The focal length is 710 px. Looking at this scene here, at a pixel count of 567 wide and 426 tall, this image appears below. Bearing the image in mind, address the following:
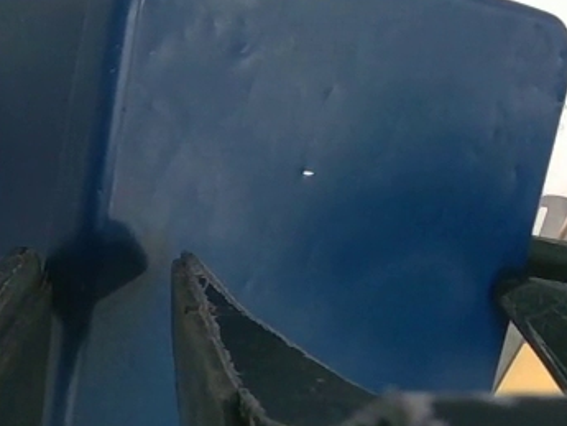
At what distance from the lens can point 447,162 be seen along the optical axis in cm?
22.0

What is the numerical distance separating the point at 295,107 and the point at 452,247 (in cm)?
8.7

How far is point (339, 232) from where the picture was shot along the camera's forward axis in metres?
0.195

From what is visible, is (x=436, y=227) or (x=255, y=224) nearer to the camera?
(x=255, y=224)

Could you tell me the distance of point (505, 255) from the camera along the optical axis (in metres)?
0.259

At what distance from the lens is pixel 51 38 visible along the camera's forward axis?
153 millimetres

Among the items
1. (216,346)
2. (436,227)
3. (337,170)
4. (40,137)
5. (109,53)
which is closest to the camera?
(216,346)

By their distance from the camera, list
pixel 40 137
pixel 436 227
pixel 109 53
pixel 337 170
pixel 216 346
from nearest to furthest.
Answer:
1. pixel 216 346
2. pixel 109 53
3. pixel 40 137
4. pixel 337 170
5. pixel 436 227

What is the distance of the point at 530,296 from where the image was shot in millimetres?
260

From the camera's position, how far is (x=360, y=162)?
19.3cm

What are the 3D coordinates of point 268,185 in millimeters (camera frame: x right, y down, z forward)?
(-4, -7, 172)

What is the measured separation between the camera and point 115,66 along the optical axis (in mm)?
135

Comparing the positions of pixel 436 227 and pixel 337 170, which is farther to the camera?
pixel 436 227

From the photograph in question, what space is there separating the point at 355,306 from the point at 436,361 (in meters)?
0.051

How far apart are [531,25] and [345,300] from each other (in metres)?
0.100

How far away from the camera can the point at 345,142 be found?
0.612ft

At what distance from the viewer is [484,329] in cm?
26.1

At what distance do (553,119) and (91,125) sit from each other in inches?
6.73

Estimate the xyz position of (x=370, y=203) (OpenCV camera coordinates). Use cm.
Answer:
(2.2, -0.3, 20.0)

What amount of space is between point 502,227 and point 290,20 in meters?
0.123

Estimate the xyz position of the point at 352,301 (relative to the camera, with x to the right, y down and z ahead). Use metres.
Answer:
(0.018, 0.024, 0.207)

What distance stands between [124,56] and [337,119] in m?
0.065

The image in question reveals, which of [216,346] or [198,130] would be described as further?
[198,130]
